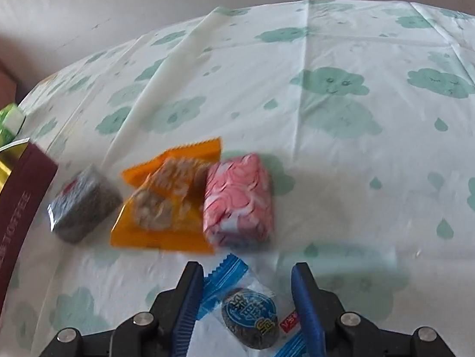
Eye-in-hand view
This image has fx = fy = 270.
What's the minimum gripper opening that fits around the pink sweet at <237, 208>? 4 cm.
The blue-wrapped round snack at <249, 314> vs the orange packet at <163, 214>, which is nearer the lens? The blue-wrapped round snack.
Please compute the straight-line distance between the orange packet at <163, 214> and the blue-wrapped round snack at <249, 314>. 8 cm.
